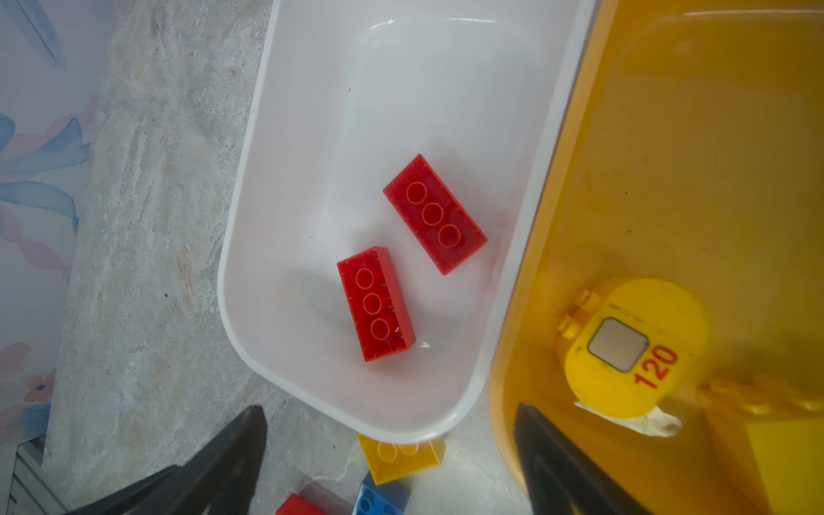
Answer up or down. In the frame, which way is the blue lego @ (384, 499) from the long red lego @ (367, 271)? Return JSON.
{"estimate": "down"}
Hey, can you tell me if the long red lego @ (367, 271) is narrower than 0.7 inches? Return JSON.
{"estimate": false}
Camera directions only: what left/right, up/down and forward/back move takes the yellow lego @ (396, 462) to the long red lego @ (367, 271)? Report lengths in inches. Round it. Count right and up and forward as positive. Return JSON.
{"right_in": -1, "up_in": 4, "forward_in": 0}
